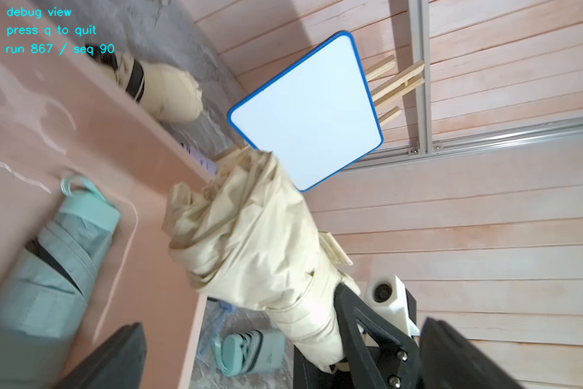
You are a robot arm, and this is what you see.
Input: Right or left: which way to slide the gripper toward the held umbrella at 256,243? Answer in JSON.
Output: {"result": "left"}
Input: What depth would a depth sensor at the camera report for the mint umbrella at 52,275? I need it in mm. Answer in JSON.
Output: {"result_mm": 238}
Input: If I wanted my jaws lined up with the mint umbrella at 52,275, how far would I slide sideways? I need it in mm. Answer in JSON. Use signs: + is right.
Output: {"right_mm": -187}
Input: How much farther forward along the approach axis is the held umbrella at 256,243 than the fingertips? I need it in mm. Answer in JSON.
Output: {"result_mm": 60}
